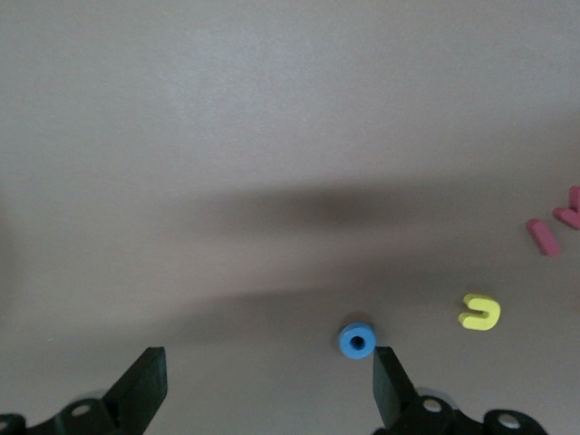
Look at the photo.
Nearer to camera: the spot at (555, 343), or the spot at (528, 19)? the spot at (528, 19)
does the camera sit more than 10 cm from the spot at (98, 172)
(yes/no) yes
How far away does the spot at (6, 132) sit from the point where this was shot? about 21.7 cm
What's the spatial distance between the spot at (203, 74) and the spot at (555, 343)? about 30.7 cm
Please tell me the depth of the spot at (186, 178) as seen from the camera. about 22.5 cm
Measure the straight-line distance from the spot at (31, 312) to the spot at (186, 178). about 14.7 cm
Are the camera and the spot at (203, 74) separated by more than 12 cm? (yes/no) yes
